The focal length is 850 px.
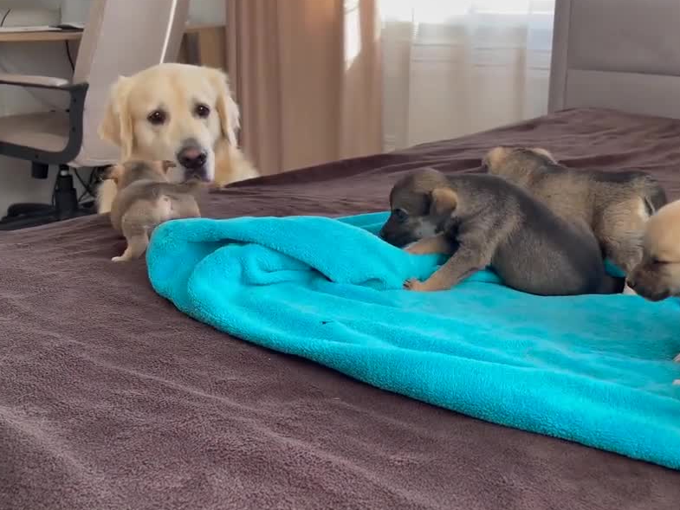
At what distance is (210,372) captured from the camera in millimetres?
1029

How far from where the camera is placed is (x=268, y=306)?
1.16 meters

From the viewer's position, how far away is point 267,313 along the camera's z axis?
1.16 meters

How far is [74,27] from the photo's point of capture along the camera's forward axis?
12.9 feet

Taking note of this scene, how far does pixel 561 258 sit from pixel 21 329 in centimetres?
79

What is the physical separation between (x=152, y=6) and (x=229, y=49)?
1.14 m

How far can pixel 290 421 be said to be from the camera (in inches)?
35.6

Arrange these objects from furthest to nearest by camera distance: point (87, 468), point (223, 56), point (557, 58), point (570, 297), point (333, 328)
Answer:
1. point (223, 56)
2. point (557, 58)
3. point (570, 297)
4. point (333, 328)
5. point (87, 468)

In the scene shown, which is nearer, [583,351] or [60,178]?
[583,351]

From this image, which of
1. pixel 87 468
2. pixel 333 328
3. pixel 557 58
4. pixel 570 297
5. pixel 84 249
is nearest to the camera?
pixel 87 468

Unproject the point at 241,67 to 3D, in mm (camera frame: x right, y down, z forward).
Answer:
(-501, -952, 4357)

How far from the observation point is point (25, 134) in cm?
351

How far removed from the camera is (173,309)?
1.24 m

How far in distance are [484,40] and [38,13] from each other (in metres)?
2.30

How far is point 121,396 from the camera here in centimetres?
96

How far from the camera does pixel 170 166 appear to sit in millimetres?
2238

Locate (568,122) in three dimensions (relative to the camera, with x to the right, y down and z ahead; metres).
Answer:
(0.79, -0.46, 2.90)

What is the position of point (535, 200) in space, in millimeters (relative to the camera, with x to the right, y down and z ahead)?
(326, -91, 1405)

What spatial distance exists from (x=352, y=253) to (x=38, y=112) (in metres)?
3.17

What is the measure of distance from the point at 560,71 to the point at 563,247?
2.34 meters

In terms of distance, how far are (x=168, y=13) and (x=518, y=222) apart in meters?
2.38

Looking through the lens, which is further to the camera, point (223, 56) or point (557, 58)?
point (223, 56)

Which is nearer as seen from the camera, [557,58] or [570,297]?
[570,297]
